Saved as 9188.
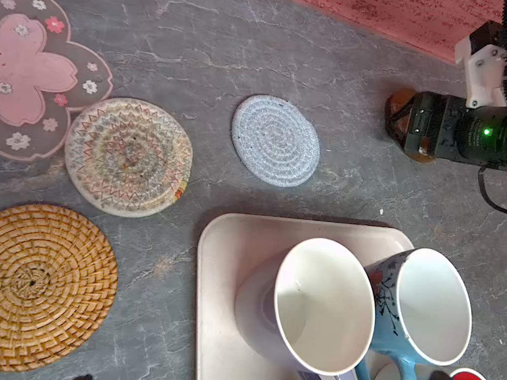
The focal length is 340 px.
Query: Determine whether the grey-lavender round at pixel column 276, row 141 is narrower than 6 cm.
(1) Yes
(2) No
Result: 2
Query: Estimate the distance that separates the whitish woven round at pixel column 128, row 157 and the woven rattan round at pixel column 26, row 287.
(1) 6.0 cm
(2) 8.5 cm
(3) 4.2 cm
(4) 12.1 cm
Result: 4
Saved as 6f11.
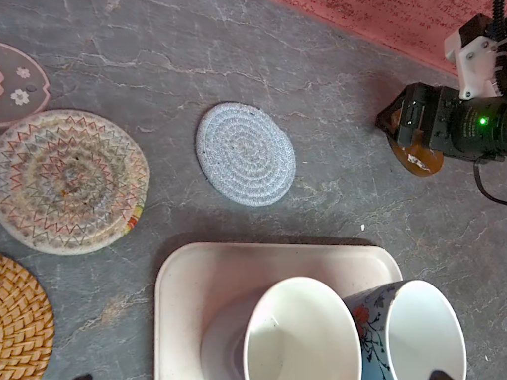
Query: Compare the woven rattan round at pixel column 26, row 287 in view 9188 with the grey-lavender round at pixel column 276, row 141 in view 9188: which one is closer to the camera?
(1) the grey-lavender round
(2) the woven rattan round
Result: 2
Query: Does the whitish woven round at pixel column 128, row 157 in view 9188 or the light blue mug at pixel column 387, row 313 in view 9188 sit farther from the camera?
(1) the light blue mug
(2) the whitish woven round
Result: 2
